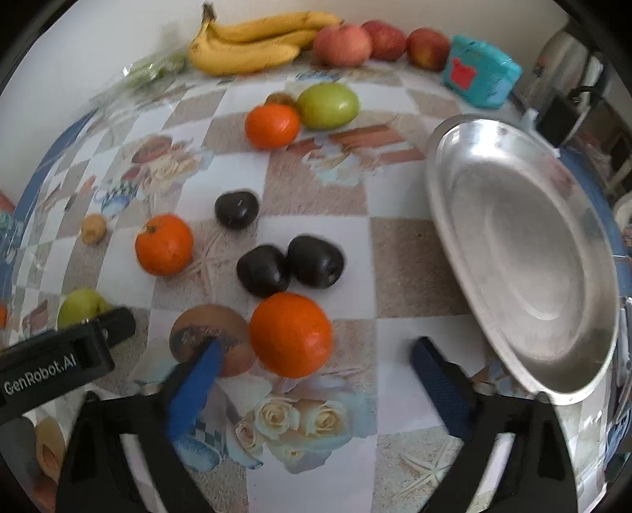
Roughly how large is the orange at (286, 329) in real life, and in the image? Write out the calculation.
Physical span ≈ 3.5 cm
Endpoints: (263, 300), (317, 369)
Span in the image = √((317 - 263)² + (369 - 300)²) = 88 px
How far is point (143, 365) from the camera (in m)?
0.109
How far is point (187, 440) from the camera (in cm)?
9.3
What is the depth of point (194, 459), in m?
0.090
